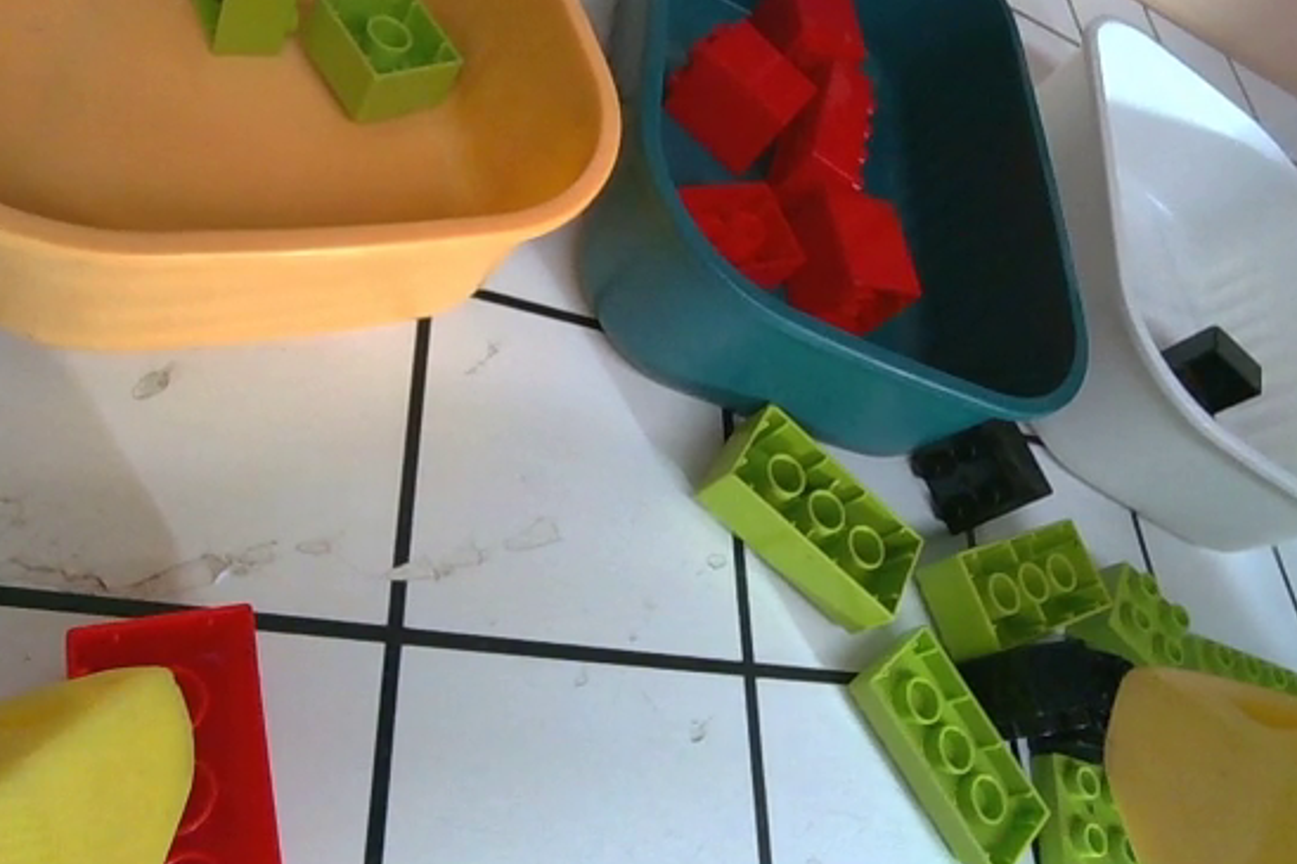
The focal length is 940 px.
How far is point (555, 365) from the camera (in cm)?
27.3
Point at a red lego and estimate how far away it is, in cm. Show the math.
Pixel: (739, 91)
Opposite edges: (693, 137), (776, 50)
Apparent span = √((776 - 693)² + (137 - 50)²) = 120 px
True span ≈ 4.3 cm
Distance = focal length × true span / apparent span = 940 × 4.3 / 120 = 33.7 cm
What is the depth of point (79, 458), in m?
0.200
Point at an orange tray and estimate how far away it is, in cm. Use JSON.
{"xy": [107, 185], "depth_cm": 22.8}
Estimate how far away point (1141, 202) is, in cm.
50.6
